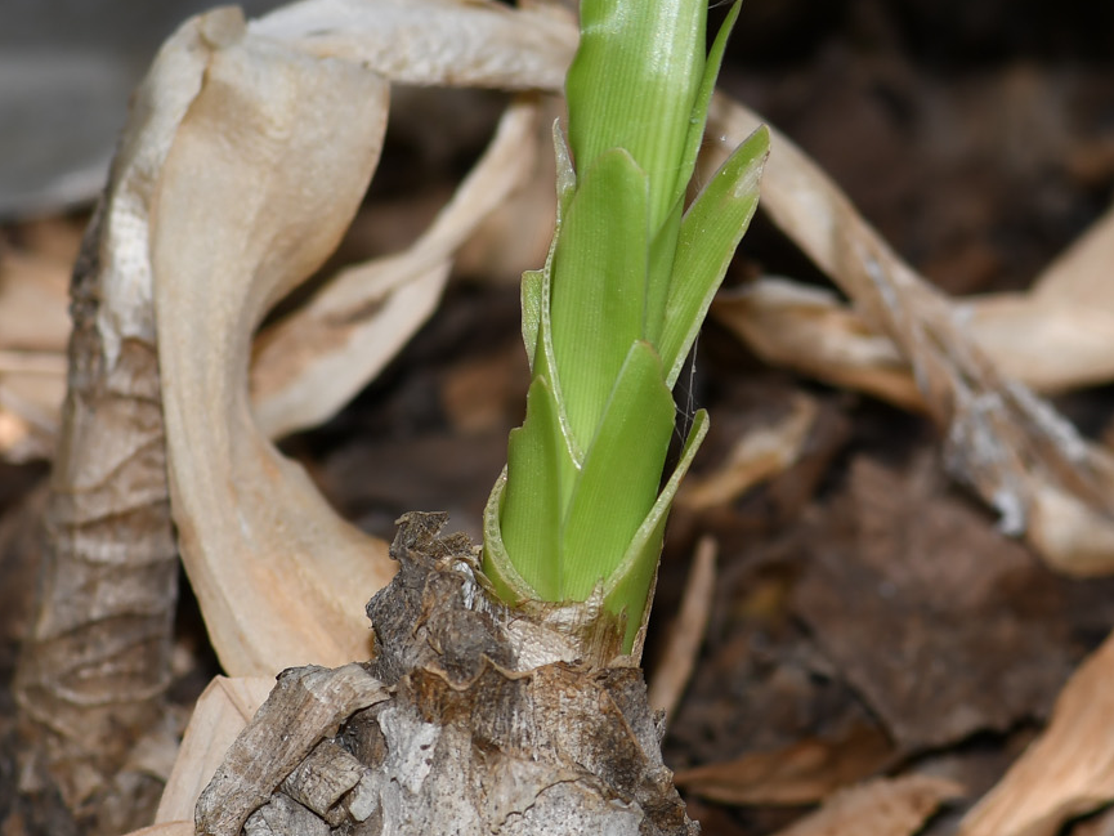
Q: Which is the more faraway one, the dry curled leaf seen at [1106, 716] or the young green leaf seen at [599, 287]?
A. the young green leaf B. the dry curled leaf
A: B. the dry curled leaf
